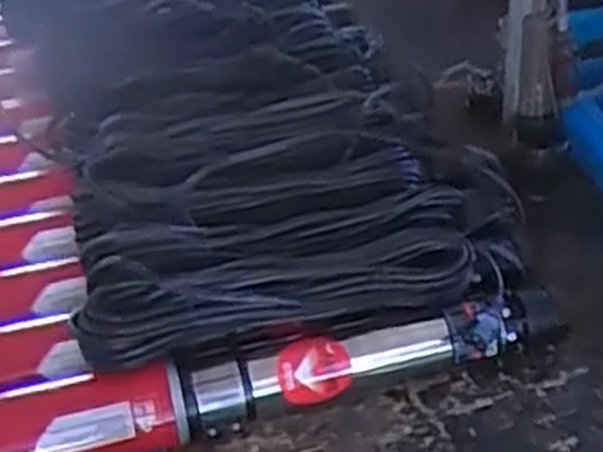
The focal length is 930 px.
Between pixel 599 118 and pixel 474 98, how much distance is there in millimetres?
169

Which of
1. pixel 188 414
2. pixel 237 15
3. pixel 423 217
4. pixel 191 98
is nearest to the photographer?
pixel 188 414

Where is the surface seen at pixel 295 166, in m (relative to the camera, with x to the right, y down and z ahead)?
(-0.005, -0.059, 0.919)

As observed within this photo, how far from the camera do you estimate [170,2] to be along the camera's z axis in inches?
45.74

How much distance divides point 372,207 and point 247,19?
1.139 ft

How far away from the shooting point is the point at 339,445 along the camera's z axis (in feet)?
2.600

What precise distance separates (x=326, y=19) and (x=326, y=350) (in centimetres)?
54.6

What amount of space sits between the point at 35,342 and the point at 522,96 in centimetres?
60.9

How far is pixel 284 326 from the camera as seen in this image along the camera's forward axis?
803 millimetres

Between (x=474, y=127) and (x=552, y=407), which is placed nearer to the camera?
(x=552, y=407)

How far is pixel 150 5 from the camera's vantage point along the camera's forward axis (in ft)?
3.927

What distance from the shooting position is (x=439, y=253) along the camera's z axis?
2.700 ft

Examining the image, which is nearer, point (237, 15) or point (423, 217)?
point (423, 217)

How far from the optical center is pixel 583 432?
793 millimetres

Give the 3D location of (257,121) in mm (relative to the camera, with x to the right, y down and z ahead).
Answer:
(-44, -106, 951)

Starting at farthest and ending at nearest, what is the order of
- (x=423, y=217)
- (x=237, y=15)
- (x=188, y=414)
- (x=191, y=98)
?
(x=237, y=15), (x=191, y=98), (x=423, y=217), (x=188, y=414)

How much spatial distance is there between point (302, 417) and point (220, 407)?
7.7 centimetres

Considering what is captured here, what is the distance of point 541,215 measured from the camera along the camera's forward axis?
3.300 ft

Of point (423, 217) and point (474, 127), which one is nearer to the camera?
point (423, 217)

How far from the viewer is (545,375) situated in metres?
0.833

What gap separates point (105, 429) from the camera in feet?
2.432

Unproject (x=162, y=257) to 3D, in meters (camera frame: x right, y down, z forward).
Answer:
(-0.115, 0.027, 0.780)

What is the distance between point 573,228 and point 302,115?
0.324 m
